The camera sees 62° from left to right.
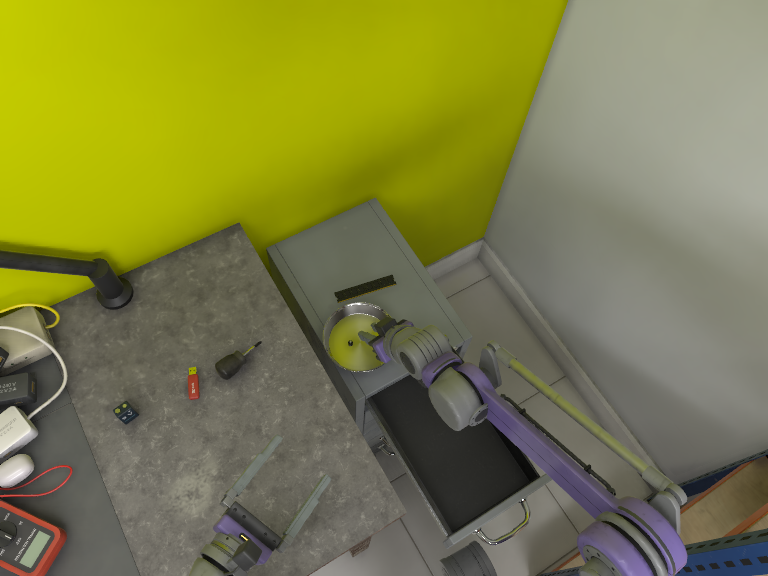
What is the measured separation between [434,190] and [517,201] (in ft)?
0.957

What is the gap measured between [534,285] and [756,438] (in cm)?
72.4

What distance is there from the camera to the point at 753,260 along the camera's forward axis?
1.142 meters

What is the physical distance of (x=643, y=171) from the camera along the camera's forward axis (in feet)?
4.214

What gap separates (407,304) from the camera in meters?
1.342

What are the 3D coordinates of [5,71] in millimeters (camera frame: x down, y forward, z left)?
(-261, 764, 456)

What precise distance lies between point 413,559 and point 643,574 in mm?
1085

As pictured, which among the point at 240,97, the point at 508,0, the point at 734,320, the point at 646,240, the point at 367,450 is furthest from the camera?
the point at 646,240

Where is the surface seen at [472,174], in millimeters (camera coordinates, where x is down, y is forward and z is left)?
(-294, 1645, -230)

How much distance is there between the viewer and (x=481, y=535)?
1198mm

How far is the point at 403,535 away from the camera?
1.715 m

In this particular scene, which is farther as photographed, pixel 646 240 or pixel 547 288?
pixel 547 288

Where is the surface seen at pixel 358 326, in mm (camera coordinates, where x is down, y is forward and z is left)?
(79, 1300, 52)

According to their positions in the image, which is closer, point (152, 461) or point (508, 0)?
point (152, 461)

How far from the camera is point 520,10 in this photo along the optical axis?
3.937 ft

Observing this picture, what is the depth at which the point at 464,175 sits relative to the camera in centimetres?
162.6

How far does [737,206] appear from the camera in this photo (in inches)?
44.10

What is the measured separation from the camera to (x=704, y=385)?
4.643 feet

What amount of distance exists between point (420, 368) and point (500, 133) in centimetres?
77.9

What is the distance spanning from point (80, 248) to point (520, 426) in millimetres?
782

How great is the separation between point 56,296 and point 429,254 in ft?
3.512

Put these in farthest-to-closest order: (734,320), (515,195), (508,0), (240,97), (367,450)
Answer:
(515,195) → (734,320) → (508,0) → (367,450) → (240,97)

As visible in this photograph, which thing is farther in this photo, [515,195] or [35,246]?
[515,195]
